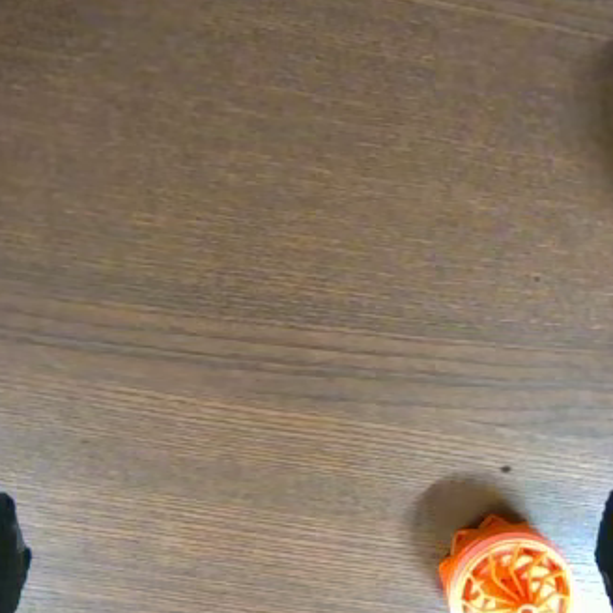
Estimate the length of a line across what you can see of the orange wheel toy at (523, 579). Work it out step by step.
Real size ≈ 5.2 cm
Opposite edges: (440, 579), (570, 579)
Apparent size = 570 − 440 = 130 px
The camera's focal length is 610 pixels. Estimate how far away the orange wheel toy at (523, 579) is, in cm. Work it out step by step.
Distance = focal length × real size ÷ apparent size = 610 × 5.2 ÷ 130 = 24.4 cm
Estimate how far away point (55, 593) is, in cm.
26.2
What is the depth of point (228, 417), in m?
0.26
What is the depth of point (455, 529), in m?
0.27
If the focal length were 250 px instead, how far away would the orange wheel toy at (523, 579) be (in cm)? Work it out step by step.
Distance = focal length × real size ÷ apparent size = 250 × 5.2 ÷ 130 = 10.0 cm
